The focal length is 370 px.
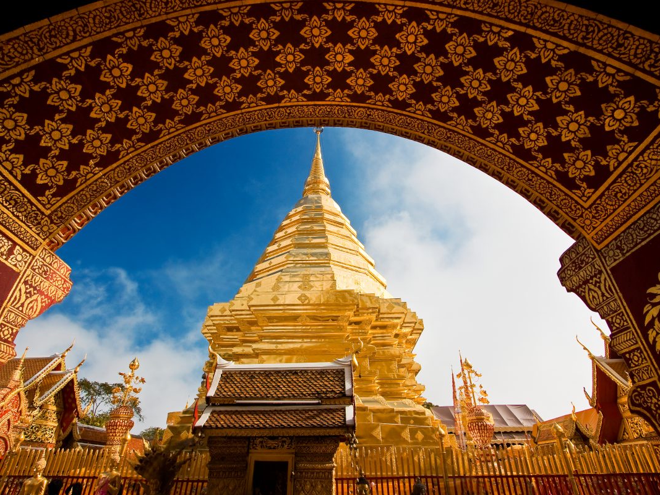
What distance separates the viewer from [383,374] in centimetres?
1013

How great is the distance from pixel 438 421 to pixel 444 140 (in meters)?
7.27

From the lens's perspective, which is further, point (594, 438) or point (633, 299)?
point (594, 438)

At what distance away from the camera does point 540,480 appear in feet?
20.2

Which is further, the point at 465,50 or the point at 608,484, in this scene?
the point at 608,484

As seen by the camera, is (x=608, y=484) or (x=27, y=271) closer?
(x=27, y=271)

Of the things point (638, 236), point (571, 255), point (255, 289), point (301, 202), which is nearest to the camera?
point (638, 236)

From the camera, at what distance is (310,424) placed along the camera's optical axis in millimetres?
5254

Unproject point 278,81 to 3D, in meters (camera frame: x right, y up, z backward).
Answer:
(-0.56, 1.78, -4.01)

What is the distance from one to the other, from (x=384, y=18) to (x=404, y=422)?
761 cm

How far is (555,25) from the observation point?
2.97m

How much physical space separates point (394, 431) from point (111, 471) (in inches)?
214

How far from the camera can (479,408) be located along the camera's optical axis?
1384 centimetres

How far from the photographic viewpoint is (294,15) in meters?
3.40

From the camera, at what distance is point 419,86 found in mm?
3931

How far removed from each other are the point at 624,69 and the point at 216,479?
6.62m

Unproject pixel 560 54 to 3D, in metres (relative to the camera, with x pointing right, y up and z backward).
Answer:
(1.89, 1.59, -3.13)

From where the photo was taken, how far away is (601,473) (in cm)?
627

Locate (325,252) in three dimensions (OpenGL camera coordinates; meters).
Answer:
(-0.16, -0.19, -13.00)

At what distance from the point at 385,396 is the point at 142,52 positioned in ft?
29.9

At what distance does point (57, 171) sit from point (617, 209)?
204 inches

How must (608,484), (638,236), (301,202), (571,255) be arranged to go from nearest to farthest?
1. (638,236)
2. (571,255)
3. (608,484)
4. (301,202)

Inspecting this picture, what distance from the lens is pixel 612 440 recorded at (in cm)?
1239
